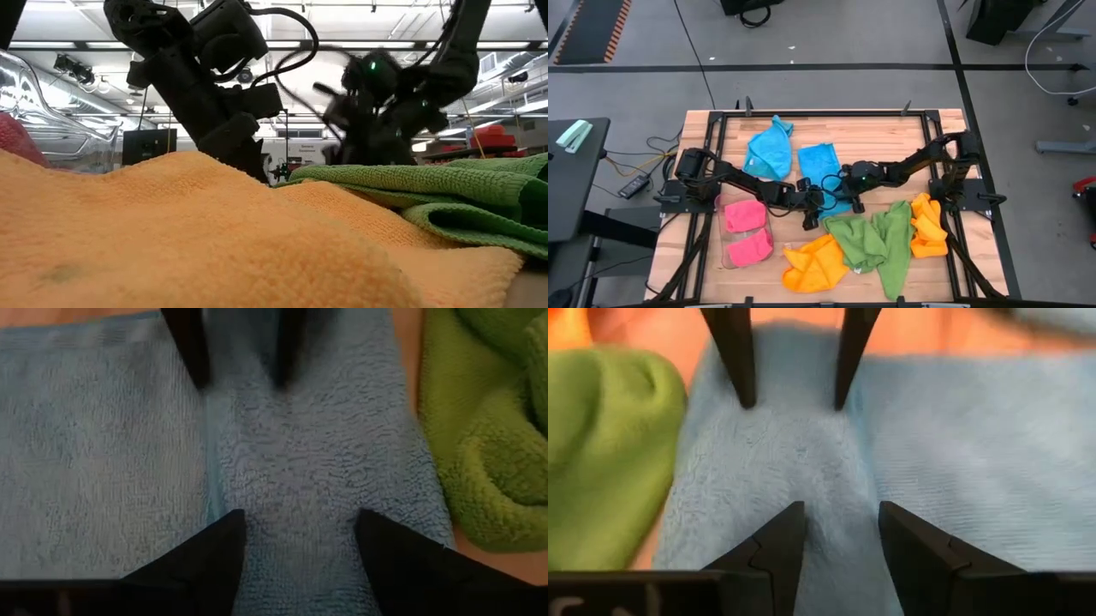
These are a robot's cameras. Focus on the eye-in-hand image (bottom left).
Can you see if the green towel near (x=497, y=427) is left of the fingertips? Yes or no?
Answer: no
